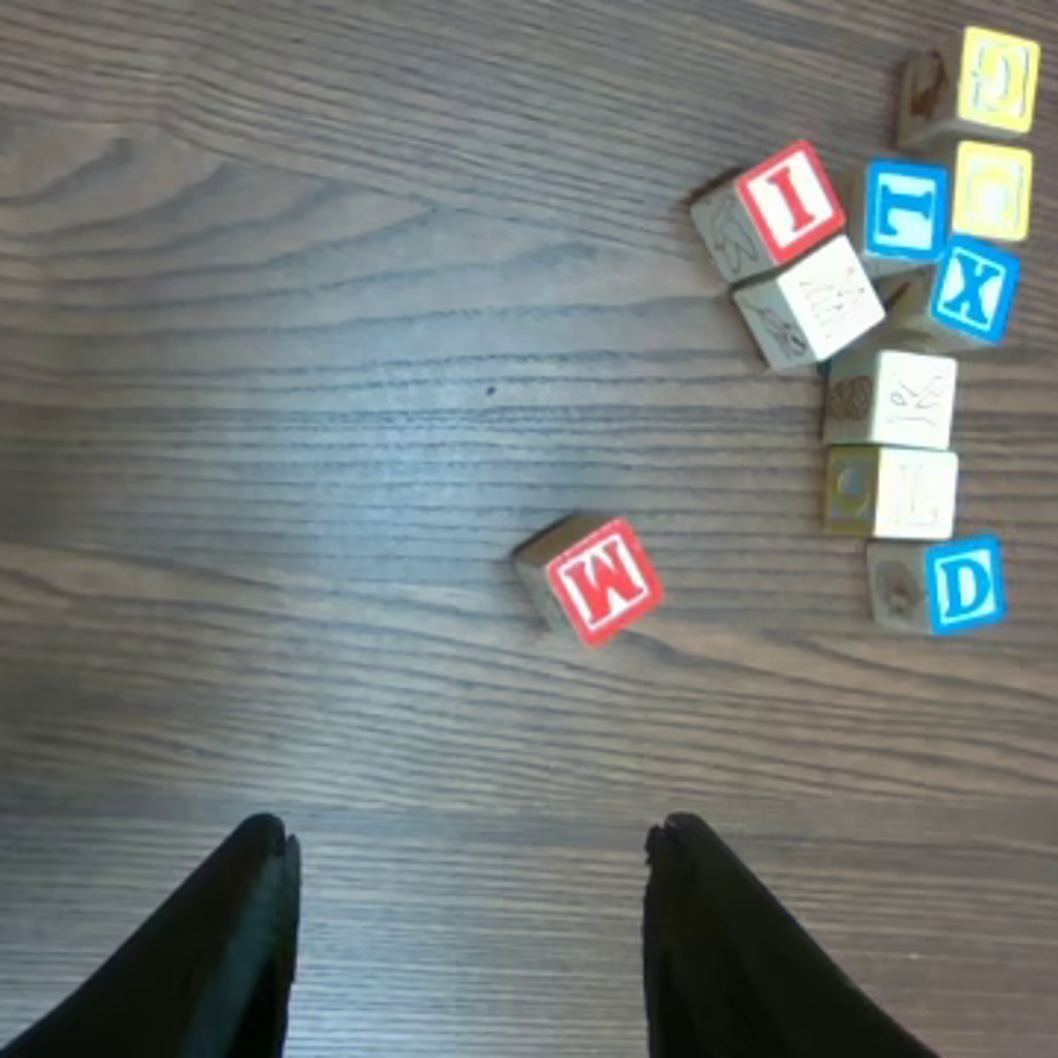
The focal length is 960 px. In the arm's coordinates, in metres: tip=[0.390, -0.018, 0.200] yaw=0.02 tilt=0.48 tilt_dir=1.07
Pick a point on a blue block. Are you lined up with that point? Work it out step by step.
Blue block: pixel (974, 289)
Spot straight below the gripper: (286, 608)
Gap right in the image ~ 0.220 m
Gap up in the image ~ 0.106 m
Image right, in the arm's axes = (cos(yaw), sin(yaw)) = (cos(0.02), sin(0.02)) = (1.000, 0.020)
Image up, in the arm's axes = (-sin(yaw), cos(yaw)) = (-0.020, 1.000)
Move = gap right * image right + gap up * image up = 0.220 * (1.000, 0.020) + 0.106 * (-0.020, 1.000) = (0.218, 0.110) m
New position = tip + move = (0.390, -0.018) + (0.218, 0.110) = (0.608, 0.092) m
Length of the move = sqrt(0.218**2 + 0.110**2) = 0.244 m
Lined up (within 0.02 m)? 0.244 >= 0.02, so no
